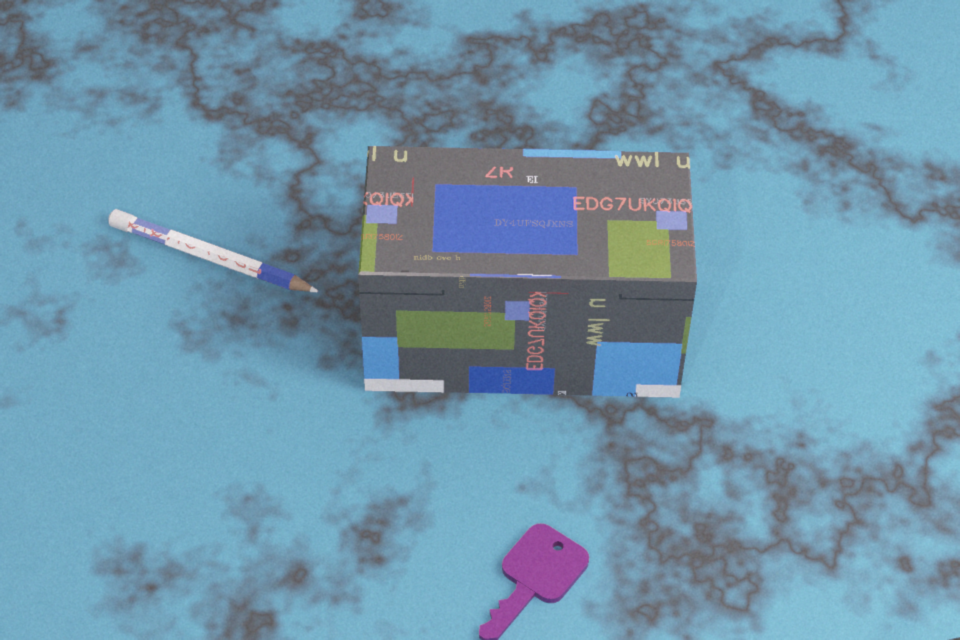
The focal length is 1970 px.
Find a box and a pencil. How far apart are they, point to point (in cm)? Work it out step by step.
Box: pixel (526, 271), depth ≈ 69.4 cm
Pencil: pixel (207, 251), depth ≈ 78.2 cm
Gap across the image ≈ 12.5 cm
Depth gap = 78.2 - 69.4 = 8.8 cm
Total distance = √(gap across the image² + depth gap²) = √(12.5² + 8.8²) = 15.3 cm
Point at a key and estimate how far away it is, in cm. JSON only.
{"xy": [536, 574], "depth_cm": 69.6}
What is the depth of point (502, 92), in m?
0.85
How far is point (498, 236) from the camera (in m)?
0.70
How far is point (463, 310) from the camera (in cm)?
70.8
